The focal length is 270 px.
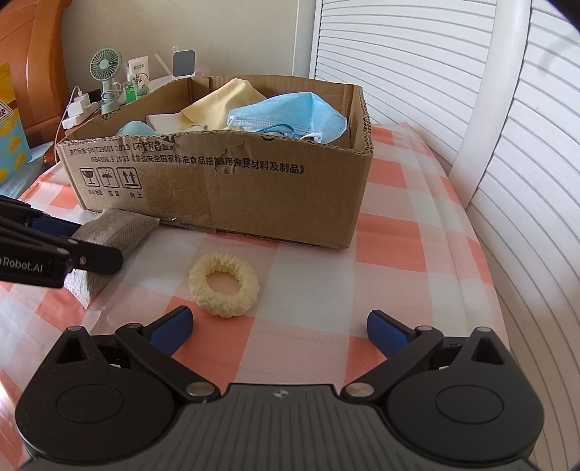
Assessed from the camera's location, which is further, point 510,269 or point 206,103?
point 206,103

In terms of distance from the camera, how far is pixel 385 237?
7.93 inches

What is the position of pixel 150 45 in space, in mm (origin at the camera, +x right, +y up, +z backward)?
(-451, 693, -642)

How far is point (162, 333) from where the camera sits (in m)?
0.10

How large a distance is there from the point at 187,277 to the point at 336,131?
6.72 inches

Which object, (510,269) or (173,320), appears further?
(510,269)

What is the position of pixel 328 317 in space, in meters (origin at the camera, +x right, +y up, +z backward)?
(0.027, -0.040, -0.154)

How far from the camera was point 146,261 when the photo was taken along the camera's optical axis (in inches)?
7.02

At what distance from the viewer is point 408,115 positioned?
1.362 feet

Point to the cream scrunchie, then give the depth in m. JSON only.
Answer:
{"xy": [225, 286], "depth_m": 0.168}

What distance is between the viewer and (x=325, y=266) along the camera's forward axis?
0.18m

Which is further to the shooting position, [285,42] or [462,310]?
[285,42]

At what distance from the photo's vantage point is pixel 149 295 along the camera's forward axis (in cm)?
15.9

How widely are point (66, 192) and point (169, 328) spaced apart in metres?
0.27

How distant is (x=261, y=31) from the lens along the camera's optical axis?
70.6 centimetres

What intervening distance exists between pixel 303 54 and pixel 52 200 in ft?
2.98

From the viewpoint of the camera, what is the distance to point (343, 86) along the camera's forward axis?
12.17 inches

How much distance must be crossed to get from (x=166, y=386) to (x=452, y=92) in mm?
459
